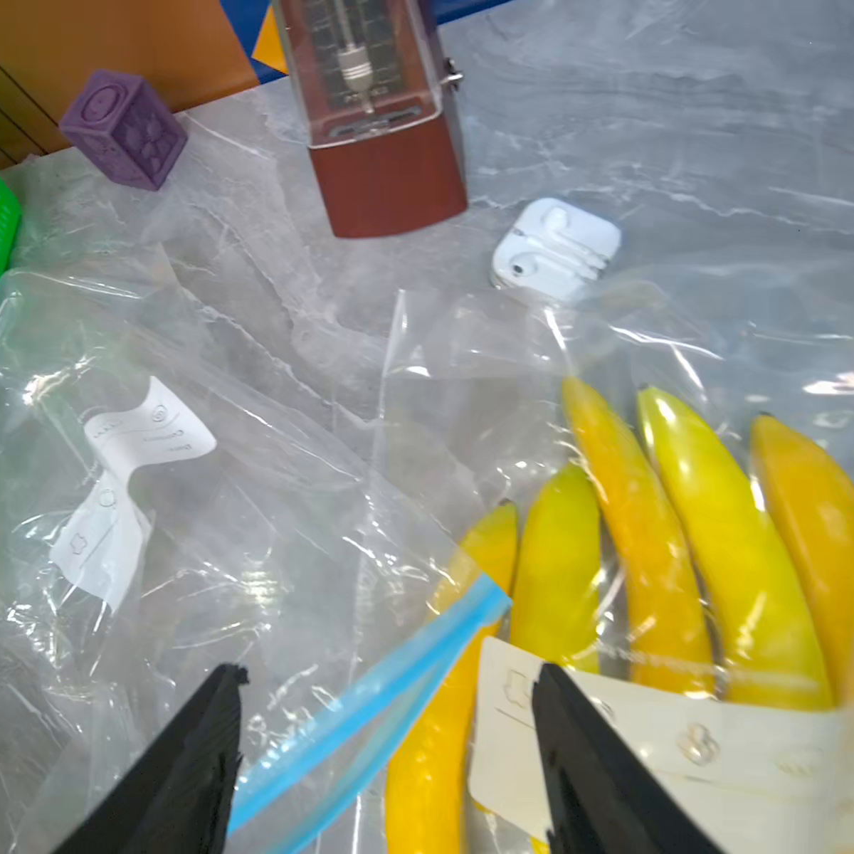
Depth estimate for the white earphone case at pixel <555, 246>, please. 274 mm
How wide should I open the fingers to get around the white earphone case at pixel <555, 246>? 57 mm
